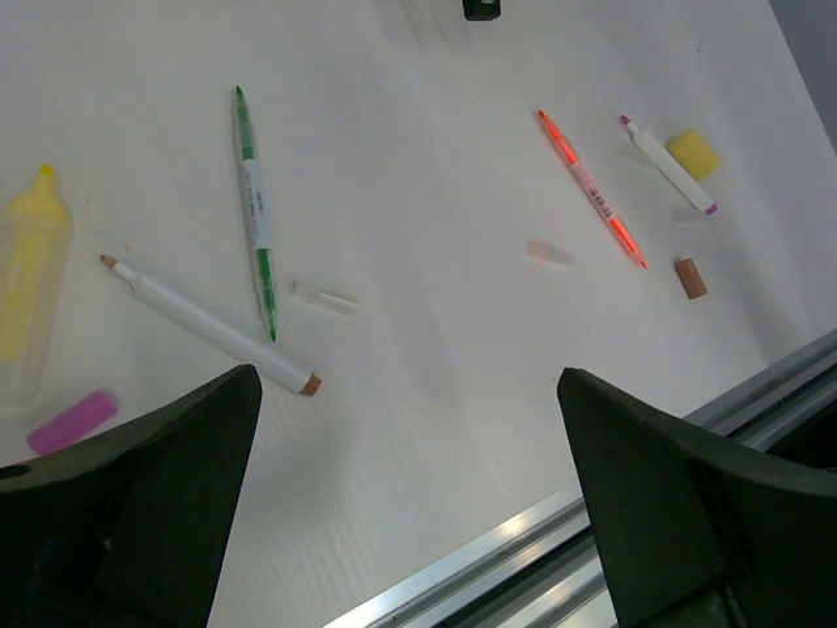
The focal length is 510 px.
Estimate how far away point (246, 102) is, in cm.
27.1
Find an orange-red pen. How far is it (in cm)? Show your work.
Location: (565, 149)
Edges: (540, 112), (643, 267)
Size in the image = √((643 − 540)² + (267 − 112)²) = 186 px
Actual size ≈ 13.6 cm
Depth = focal length × actual size / size in the image = 510 × 13.6 / 186 = 37.3 cm
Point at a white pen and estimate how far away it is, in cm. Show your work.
Location: (275, 365)
Edges: (101, 259), (316, 388)
Size in the image = √((316 − 101)² + (388 − 259)²) = 251 px
Actual size ≈ 11.1 cm
Depth = focal length × actual size / size in the image = 510 × 11.1 / 251 = 22.6 cm
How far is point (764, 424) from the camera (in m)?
0.401
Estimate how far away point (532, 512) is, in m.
0.289
